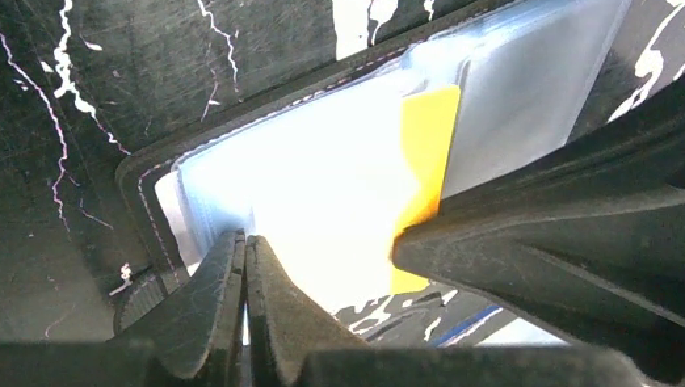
Quick one: the spot at pixel x=318, y=66 or the spot at pixel x=378, y=243, which is farther out from the camera?
A: the spot at pixel x=318, y=66
B: the spot at pixel x=378, y=243
Answer:
B
Compute the depth of the spot at pixel x=305, y=113 in camera coordinates.
A: 0.032 m
B: 0.064 m
C: 0.129 m
Answer:
C
In terms of distance to the camera, which is greater: the spot at pixel x=362, y=265 or the spot at pixel x=429, y=291?
A: the spot at pixel x=429, y=291
B: the spot at pixel x=362, y=265
Answer:
A
camera to the spot at pixel x=242, y=217 distance pls
A: 0.270 m
B: 0.141 m
Answer:
B
What's the distance from my viewpoint to the spot at pixel x=361, y=4?
A: 0.073 m
B: 0.123 m
C: 0.206 m
Answer:
B
how far is it the spot at pixel x=242, y=217 to the spot at pixel x=318, y=66
A: 0.042 m
B: 0.077 m
C: 0.023 m
D: 0.141 m
Answer:
A
